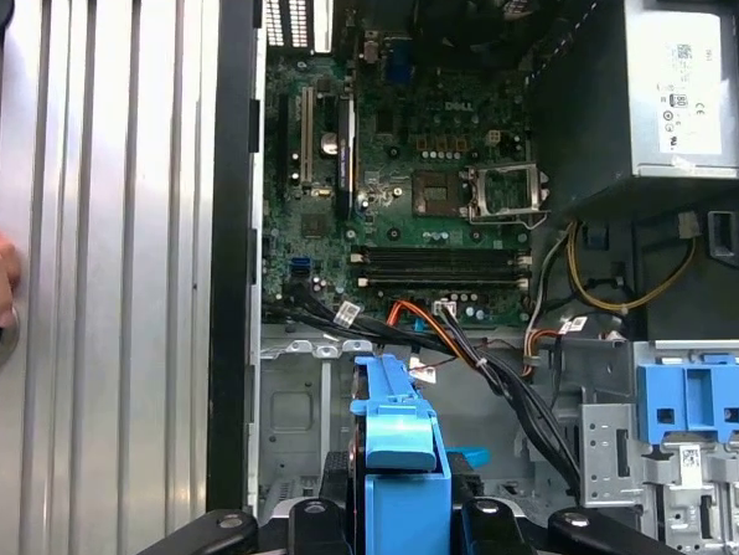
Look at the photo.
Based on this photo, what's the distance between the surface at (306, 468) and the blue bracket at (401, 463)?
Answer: 13.3 inches
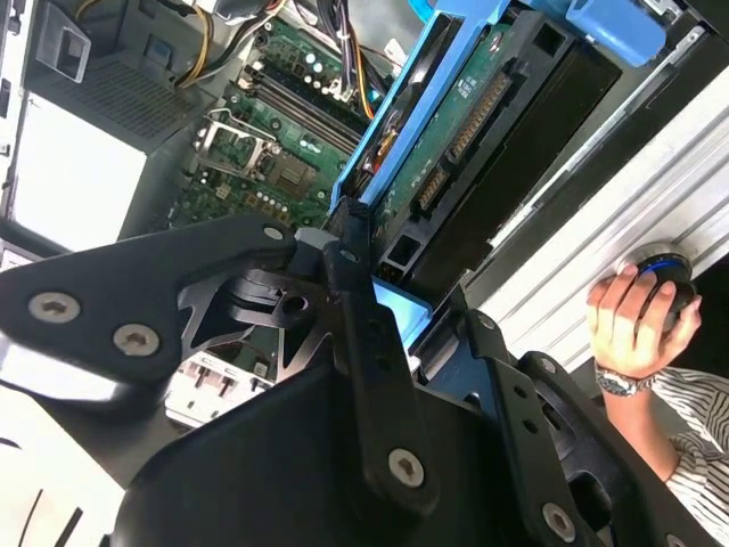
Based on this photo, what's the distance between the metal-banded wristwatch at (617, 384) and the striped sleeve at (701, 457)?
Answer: 10.5 inches
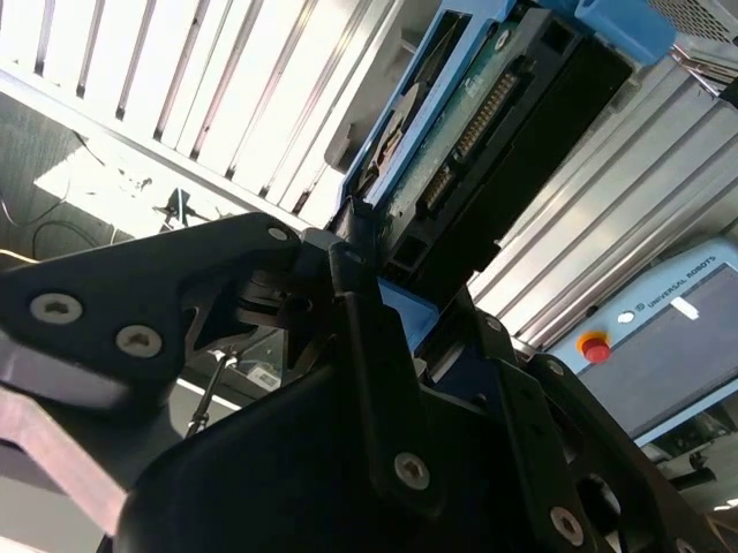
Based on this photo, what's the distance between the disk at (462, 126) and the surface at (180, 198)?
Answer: 55.9 inches
